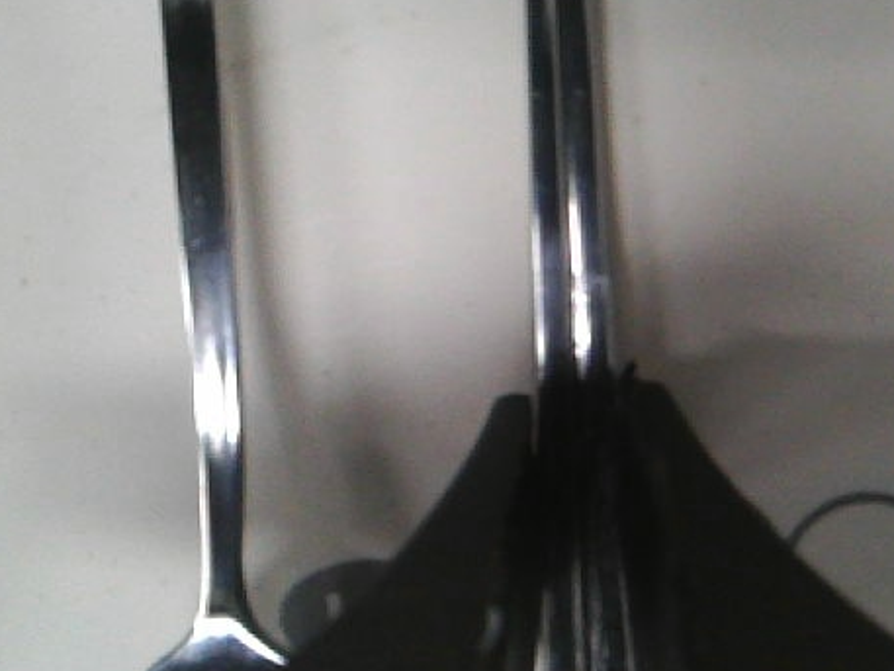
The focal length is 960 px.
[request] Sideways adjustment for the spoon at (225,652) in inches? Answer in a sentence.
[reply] My estimate is 1.8 inches left.
